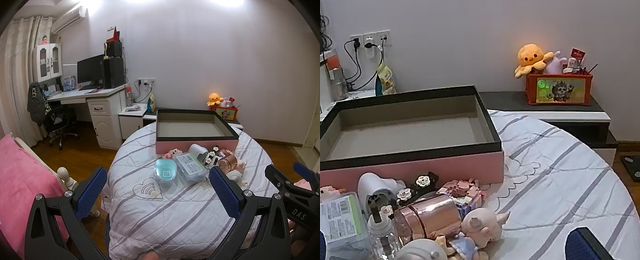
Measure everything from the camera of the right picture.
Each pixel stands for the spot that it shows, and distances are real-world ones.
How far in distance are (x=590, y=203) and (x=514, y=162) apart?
0.432ft

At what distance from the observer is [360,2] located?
55.14 inches

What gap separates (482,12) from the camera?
4.706ft

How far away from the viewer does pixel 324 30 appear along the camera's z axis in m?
1.462

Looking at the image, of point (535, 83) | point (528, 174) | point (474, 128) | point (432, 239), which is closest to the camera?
point (432, 239)

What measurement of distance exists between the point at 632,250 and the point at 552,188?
0.439 ft

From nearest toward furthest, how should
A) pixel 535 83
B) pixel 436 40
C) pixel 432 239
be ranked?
pixel 432 239 < pixel 535 83 < pixel 436 40

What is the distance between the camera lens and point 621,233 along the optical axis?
0.911ft

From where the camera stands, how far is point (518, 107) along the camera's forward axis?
139.8cm

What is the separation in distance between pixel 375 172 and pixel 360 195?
1.46 inches

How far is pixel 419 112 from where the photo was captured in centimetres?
55.5

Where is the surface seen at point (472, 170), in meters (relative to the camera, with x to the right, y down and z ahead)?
(-0.009, 0.051, 0.361)

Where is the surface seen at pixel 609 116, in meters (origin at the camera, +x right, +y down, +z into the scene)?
(0.812, -0.094, 1.658)

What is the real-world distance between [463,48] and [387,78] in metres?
0.443

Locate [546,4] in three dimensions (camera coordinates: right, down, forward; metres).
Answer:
(0.370, -0.669, 1.403)

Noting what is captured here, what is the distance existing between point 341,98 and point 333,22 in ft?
1.542

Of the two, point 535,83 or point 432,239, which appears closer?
point 432,239

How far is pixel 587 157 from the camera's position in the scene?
1.374ft

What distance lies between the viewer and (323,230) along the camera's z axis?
0.252m

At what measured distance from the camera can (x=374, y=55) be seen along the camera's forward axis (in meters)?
1.524

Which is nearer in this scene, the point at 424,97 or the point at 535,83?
the point at 424,97

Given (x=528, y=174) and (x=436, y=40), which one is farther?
(x=436, y=40)

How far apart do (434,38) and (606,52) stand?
0.976 m
